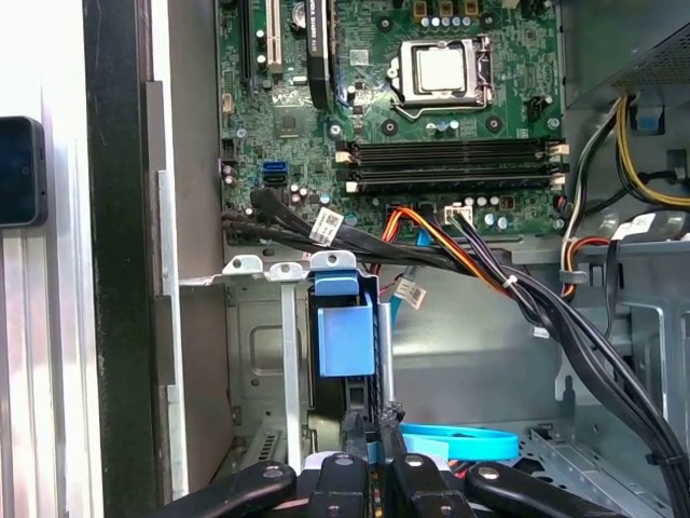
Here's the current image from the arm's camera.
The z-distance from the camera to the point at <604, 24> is twenty-seven centimetres.
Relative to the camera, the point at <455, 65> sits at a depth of thirty centimetres.
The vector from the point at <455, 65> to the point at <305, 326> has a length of twenty-three centimetres.
